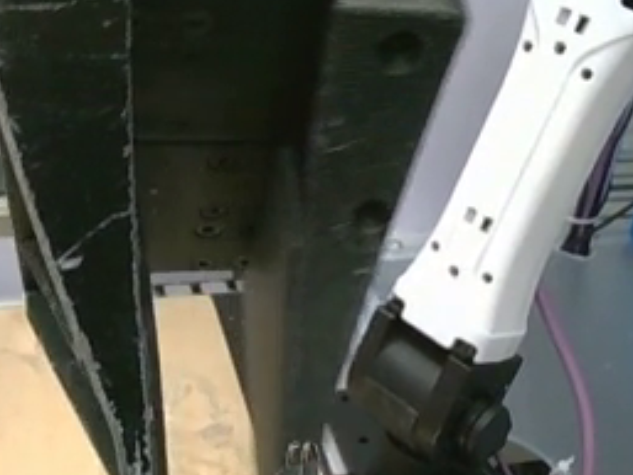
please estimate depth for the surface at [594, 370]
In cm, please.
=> The camera is 73cm from the surface at [594, 370].
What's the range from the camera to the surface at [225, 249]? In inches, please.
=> About 8in.
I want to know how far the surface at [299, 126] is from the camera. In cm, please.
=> 17cm, roughly.
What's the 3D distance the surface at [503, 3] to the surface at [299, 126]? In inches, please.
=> 25in
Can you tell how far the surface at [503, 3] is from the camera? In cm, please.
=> Roughly 76cm.
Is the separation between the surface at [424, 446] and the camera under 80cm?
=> yes
